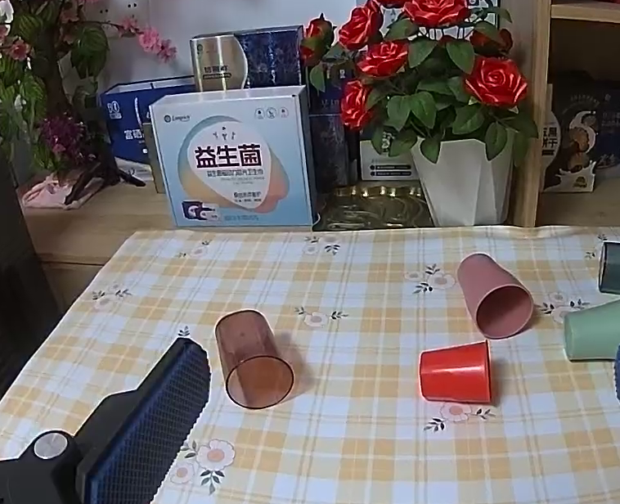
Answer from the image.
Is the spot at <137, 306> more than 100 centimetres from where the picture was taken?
no
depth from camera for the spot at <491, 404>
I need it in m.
The camera is separated from the spot at <491, 404> by 0.47 metres.
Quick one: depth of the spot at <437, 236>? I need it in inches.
From where the picture was taken, the spot at <437, 236> is about 29 inches away.
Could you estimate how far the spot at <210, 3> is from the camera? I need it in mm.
From the viewpoint of this photo, the spot at <210, 3> is 995 millimetres away.
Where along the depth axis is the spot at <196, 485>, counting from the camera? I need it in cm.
From where the picture was taken, the spot at <196, 485> is about 43 centimetres away.
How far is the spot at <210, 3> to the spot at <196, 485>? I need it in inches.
Measured point to point, the spot at <210, 3> and the spot at <196, 485> are 37 inches apart.
